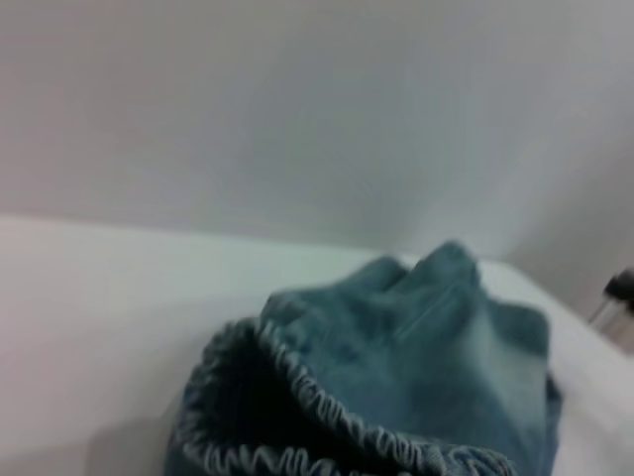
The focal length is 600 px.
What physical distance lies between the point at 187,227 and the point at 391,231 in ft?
0.819

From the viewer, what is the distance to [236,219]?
48.5 cm

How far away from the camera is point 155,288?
0.383 meters

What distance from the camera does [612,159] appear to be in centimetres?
86.0

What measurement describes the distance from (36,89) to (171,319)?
0.149 metres

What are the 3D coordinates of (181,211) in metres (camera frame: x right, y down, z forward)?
(-0.095, -0.022, 0.445)

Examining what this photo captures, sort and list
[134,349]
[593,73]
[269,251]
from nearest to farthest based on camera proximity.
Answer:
[134,349], [269,251], [593,73]

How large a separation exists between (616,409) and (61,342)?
0.527 meters

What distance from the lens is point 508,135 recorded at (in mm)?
651

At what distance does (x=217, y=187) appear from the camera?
450mm

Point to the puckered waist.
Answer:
(297, 416)

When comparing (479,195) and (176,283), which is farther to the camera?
(479,195)

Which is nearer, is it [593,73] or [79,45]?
[79,45]

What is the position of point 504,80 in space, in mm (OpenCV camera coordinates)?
(185, -153, 581)

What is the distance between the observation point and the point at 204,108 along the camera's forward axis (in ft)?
1.308

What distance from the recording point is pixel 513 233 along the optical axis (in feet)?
2.689

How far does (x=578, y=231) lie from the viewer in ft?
3.138

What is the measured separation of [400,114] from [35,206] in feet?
0.982
